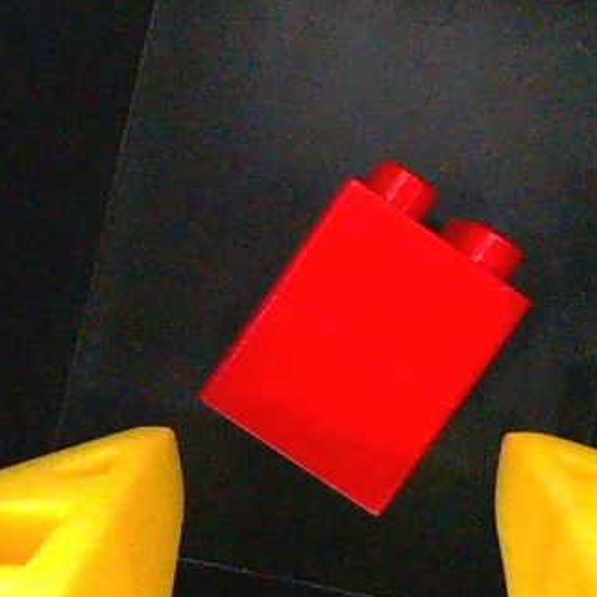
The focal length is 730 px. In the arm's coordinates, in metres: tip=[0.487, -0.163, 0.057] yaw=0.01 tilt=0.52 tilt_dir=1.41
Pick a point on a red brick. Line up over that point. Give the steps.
Red brick: pixel (366, 341)
Spot straight below the gripper: (337, 455)
Offset right in the image ~ 0.004 m
Offset up in the image ~ 0.017 m
Image right, in the arm's axes = (cos(yaw), sin(yaw)) = (cos(0.01), sin(0.01)) = (1.000, 0.010)
Image up, in the arm's axes = (-sin(yaw), cos(yaw)) = (-0.010, 1.000)
Move = offset right * image right + offset up * image up = 0.004 * (1.000, 0.010) + 0.017 * (-0.010, 1.000) = (0.004, 0.017) m
New position = tip + move = (0.487, -0.163) + (0.004, 0.017) = (0.491, -0.146) m
Length of the move = sqrt(0.004**2 + 0.017**2) = 0.017 m
Lined up already (within 0.02 m)? 0.017 < 0.02, so yes
